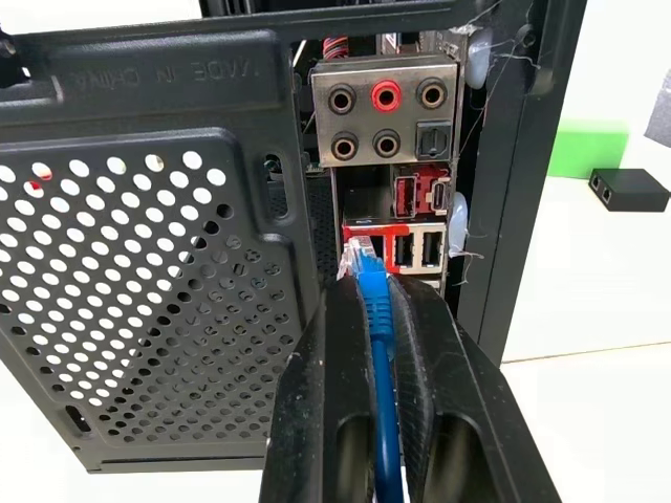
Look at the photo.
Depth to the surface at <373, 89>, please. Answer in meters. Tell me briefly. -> It's roughly 0.106 m from the lens.
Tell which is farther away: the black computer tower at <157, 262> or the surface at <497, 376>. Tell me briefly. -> That's the black computer tower at <157, 262>.
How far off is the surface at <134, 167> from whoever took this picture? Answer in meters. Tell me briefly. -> 0.114 m, roughly.
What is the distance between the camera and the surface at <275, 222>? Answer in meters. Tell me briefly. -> Maybe 0.128 m.
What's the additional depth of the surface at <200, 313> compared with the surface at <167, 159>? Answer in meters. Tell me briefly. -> By about 0.033 m.
